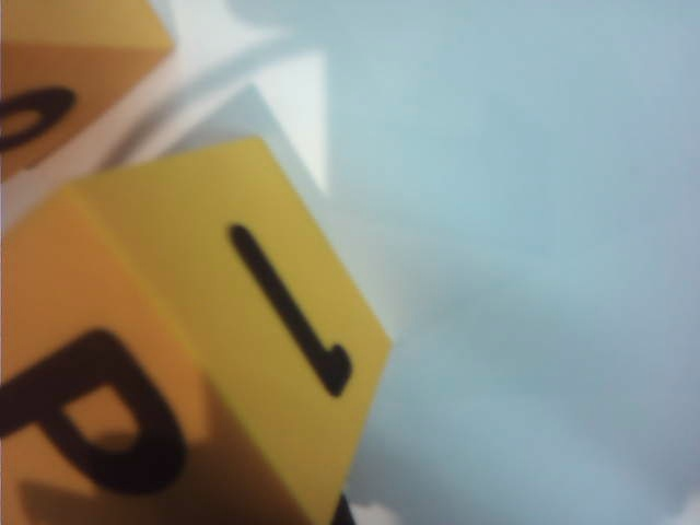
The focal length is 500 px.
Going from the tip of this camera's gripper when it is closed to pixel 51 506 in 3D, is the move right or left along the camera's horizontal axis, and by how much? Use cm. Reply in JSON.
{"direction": "left", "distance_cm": 3.5}

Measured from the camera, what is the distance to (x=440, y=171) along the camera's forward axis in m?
0.09

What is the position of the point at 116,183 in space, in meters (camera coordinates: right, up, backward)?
(-0.029, 0.009, -0.060)

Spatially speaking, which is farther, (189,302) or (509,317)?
(509,317)

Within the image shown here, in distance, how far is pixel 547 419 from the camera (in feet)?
0.35

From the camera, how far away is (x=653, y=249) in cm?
9.0

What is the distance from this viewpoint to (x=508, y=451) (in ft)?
0.37

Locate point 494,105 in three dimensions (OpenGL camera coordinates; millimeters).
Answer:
(25, 27, -88)

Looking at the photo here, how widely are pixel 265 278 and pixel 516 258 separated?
49 millimetres

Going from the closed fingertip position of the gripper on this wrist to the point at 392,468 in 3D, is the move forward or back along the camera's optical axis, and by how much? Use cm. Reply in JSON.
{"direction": "forward", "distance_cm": 2.5}

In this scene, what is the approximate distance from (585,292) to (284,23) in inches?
2.99

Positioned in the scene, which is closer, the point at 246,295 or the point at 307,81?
the point at 246,295

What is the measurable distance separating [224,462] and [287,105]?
2.58 inches

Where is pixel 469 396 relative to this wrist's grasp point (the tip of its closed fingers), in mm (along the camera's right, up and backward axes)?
(34, 7, -13)

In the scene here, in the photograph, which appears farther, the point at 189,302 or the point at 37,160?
the point at 37,160

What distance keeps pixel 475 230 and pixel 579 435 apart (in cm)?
5.0

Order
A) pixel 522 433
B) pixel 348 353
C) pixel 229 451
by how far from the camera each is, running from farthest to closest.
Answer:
pixel 522 433
pixel 348 353
pixel 229 451

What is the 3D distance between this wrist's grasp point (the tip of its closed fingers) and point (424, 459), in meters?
0.04

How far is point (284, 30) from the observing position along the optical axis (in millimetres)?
93

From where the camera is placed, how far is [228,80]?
0.10m

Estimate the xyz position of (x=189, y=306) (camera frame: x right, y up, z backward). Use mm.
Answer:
(-21, -6, -61)

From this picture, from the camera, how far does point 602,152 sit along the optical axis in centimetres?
8.7

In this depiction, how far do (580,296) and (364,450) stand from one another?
0.06 m

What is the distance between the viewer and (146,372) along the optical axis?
0.197ft

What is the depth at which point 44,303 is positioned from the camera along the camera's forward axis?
6.0 centimetres

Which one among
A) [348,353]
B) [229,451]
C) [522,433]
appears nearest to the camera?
[229,451]

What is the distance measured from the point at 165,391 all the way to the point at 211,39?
0.07 meters
